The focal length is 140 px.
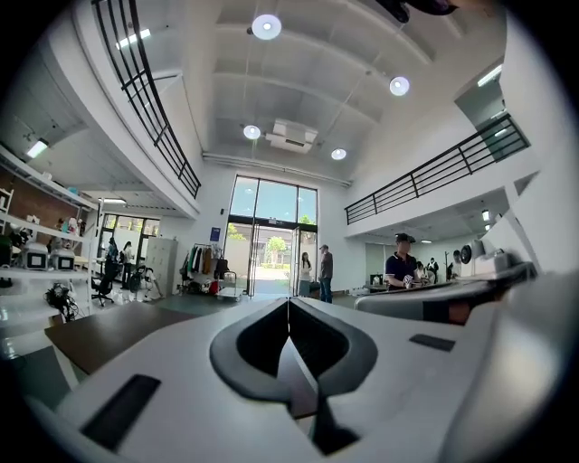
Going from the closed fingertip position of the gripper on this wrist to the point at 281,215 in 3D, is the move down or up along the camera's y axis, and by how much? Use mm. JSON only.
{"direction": "up", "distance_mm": 679}

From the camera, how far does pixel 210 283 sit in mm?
3438

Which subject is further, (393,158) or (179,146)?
(393,158)

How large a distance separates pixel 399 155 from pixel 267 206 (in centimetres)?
473.5

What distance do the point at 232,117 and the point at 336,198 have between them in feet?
16.62

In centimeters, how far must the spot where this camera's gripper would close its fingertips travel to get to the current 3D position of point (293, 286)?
455.3

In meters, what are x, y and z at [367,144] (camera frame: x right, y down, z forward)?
(3.058, -3.389, 4.281)

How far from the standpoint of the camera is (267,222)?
4898 mm

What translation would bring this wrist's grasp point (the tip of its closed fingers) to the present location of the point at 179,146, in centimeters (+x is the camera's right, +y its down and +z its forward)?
(-253.8, -204.6, 226.4)

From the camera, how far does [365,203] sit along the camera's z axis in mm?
4483

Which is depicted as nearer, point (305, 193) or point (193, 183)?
point (193, 183)

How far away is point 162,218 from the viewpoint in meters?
3.59

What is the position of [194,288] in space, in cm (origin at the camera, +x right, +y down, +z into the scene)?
(-271.7, 164.5, 332.5)

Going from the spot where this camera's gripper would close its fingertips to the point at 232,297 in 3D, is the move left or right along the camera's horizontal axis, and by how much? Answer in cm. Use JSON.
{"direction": "left", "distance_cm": 160.7}

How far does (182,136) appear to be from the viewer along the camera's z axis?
2.56 m

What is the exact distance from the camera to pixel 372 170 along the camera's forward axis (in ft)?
13.91

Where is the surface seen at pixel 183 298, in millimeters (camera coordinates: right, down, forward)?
(-2726, 1740, 2827)

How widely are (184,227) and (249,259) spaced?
2394 millimetres

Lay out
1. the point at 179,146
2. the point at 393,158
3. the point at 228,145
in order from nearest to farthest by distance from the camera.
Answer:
the point at 179,146
the point at 393,158
the point at 228,145

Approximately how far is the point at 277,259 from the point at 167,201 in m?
3.74

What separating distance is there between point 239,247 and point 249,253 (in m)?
0.40

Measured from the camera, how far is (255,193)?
16.492ft

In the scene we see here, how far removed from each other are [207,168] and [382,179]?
6135 millimetres

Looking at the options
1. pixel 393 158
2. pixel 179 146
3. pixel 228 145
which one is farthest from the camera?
pixel 228 145

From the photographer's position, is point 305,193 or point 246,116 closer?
point 246,116

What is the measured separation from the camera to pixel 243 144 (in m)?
4.65

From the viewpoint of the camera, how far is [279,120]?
3388 millimetres
